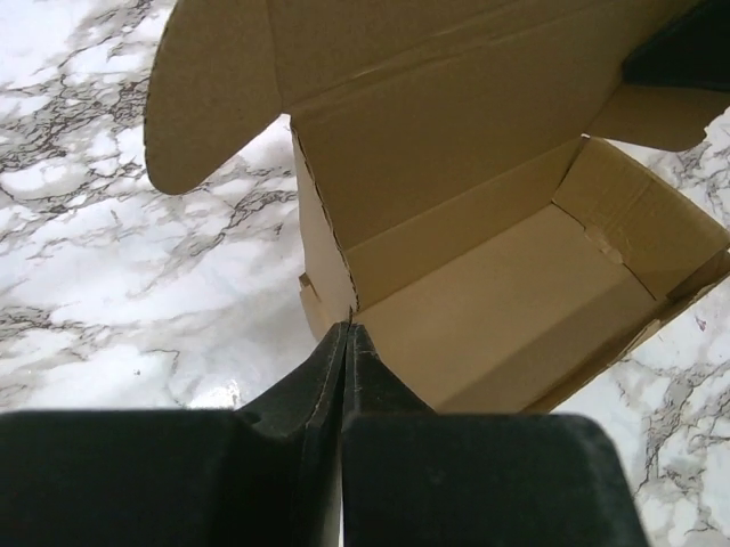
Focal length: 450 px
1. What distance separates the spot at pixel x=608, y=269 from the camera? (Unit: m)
0.271 m
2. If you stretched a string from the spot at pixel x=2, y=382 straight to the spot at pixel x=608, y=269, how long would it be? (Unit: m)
0.324 m
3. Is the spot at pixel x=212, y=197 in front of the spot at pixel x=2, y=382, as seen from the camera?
No
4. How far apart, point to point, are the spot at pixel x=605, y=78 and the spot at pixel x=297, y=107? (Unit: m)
0.149 m
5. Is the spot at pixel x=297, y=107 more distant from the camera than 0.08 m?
Yes
